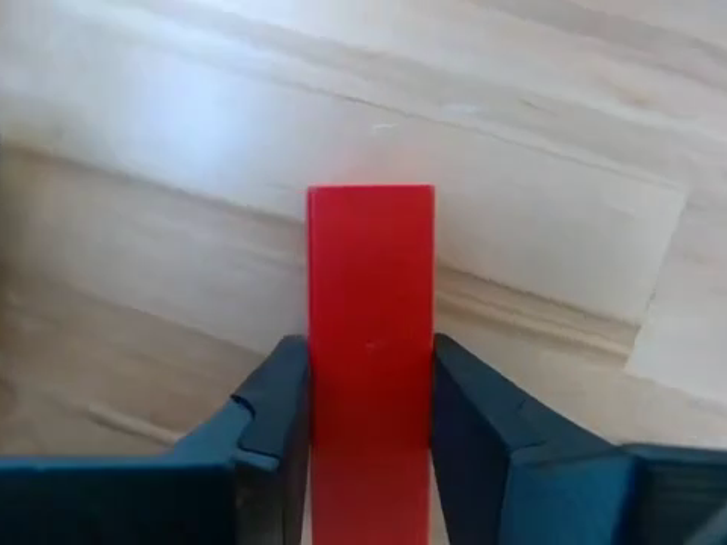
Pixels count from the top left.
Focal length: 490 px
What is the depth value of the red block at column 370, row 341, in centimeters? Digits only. 9.1
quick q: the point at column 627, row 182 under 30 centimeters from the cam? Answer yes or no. yes
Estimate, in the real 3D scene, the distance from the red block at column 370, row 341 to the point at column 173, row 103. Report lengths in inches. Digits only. 2.6
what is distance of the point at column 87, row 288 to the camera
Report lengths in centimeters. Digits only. 10.7
